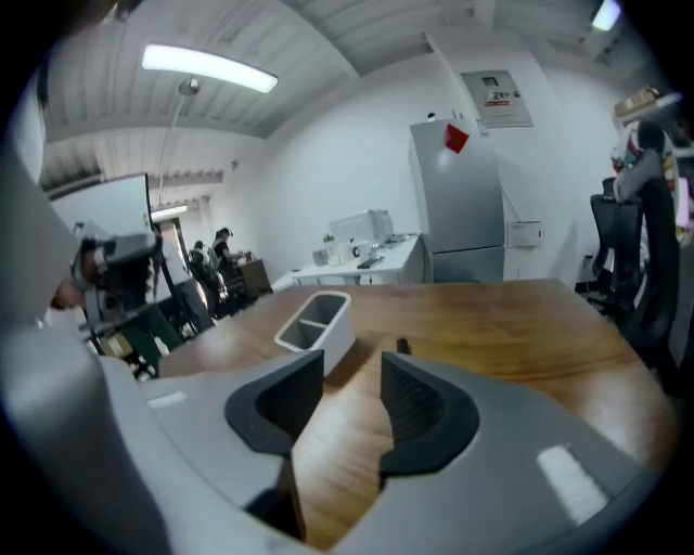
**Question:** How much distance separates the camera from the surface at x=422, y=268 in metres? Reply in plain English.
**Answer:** Roughly 1.44 m.

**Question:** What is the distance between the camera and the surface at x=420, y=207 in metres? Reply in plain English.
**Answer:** The surface at x=420, y=207 sits about 1.21 m away.

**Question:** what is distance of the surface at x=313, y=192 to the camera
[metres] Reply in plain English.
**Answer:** Roughly 2.00 m.

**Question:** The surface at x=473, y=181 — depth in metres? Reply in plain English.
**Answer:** Approximately 0.78 m.

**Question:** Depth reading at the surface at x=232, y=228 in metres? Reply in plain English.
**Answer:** That's 3.36 m.

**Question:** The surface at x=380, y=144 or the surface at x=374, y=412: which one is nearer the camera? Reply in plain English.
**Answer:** The nearer one is the surface at x=374, y=412.

